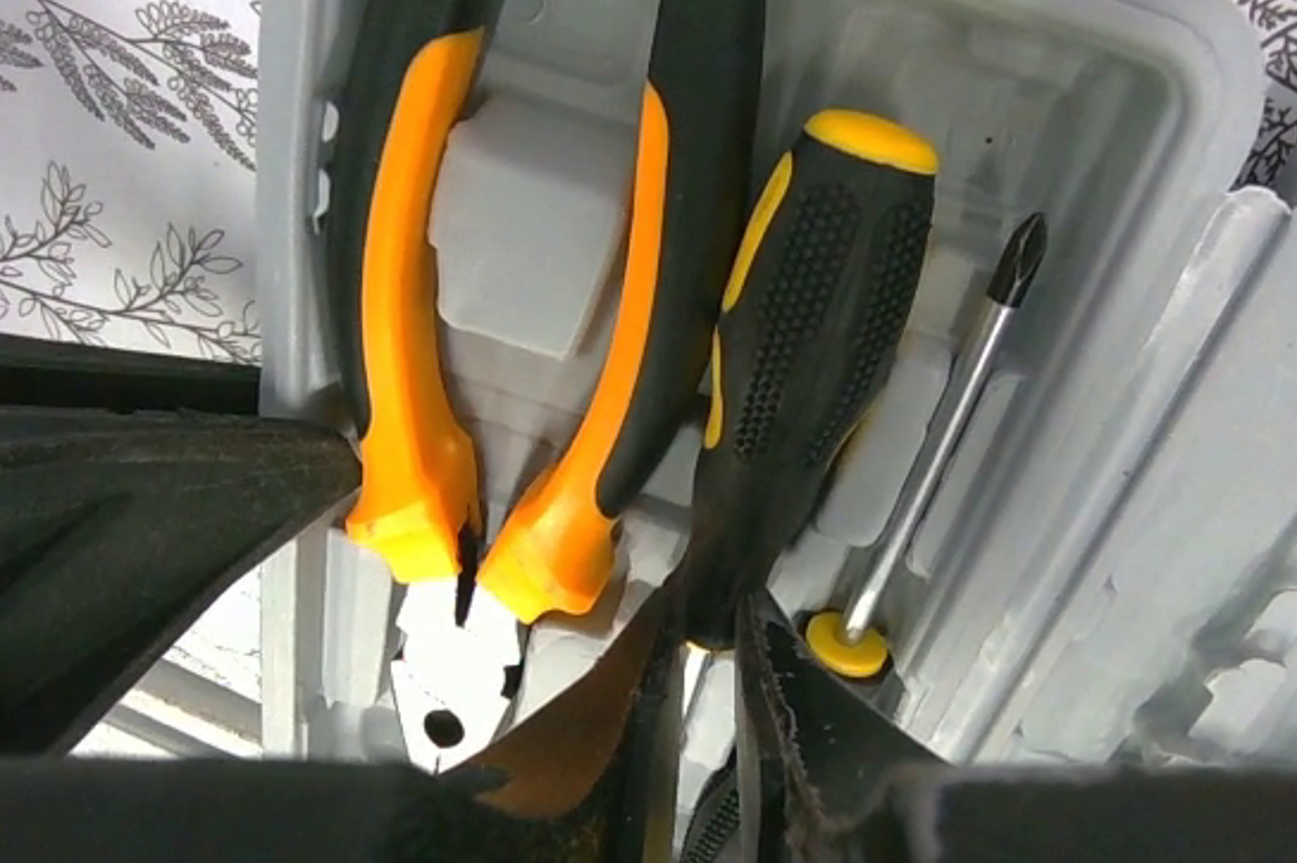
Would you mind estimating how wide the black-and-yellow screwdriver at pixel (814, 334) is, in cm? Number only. 2.2
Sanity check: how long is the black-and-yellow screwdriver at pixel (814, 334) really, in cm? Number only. 8.2
